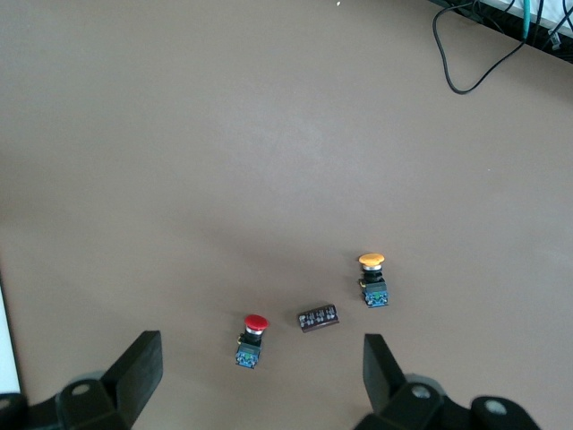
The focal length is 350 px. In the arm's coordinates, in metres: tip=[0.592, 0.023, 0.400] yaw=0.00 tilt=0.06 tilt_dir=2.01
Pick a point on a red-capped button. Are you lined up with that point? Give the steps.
Red-capped button: at (257, 322)
Where the gripper would land: (286, 238)
Error right in the picture ≈ -0.049 m
Error up in the picture ≈ -0.134 m
Picture right, in the arm's axes = (cos(yaw), sin(yaw)) = (cos(0.00), sin(0.00)) = (1.000, 0.000)
Picture up, in the arm's axes = (-sin(yaw), cos(yaw)) = (0.000, 1.000)
Move = error right × picture right + error up × picture up = -0.049 × (1.000, 0.000) + (-0.134) × (0.000, 1.000) = (-0.049, -0.134) m
Target = tip + move = (0.592, 0.023) + (-0.049, -0.134) = (0.543, -0.111) m
Distance to move = √((-0.049)² + (-0.134)²) = 0.143 m
Lined up (within 0.02 m)? 0.143 ≥ 0.02, so no
